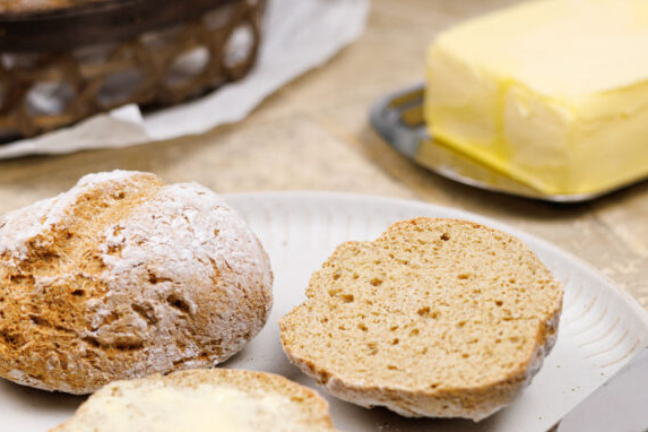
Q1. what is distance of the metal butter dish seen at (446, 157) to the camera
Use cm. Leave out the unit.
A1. 69.3

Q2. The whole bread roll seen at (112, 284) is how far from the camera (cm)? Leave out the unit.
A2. 53.0

